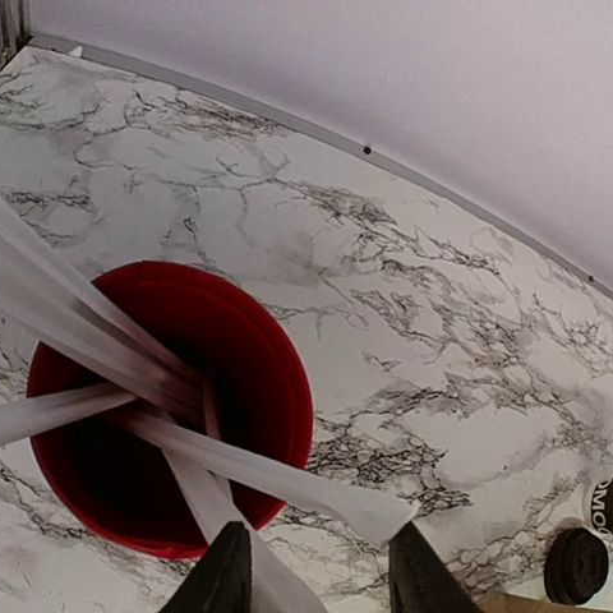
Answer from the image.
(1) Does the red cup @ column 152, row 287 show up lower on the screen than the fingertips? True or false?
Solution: False.
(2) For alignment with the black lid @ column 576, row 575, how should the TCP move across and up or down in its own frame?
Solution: Shift 26.7 centimetres to the right and 29.5 centimetres down.
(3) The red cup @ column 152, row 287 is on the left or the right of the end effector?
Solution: Left, as far as I can tell.
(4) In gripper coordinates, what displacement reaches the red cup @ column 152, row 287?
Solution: The fingertips will meet the red cup @ column 152, row 287 after a gripper-frame move of 6.4 centimetres to the left, 3.0 centimetres up and 8.6 centimetres forward.
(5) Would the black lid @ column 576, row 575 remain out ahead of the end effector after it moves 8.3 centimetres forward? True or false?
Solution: True
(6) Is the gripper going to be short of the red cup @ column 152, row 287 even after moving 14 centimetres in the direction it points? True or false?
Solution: False
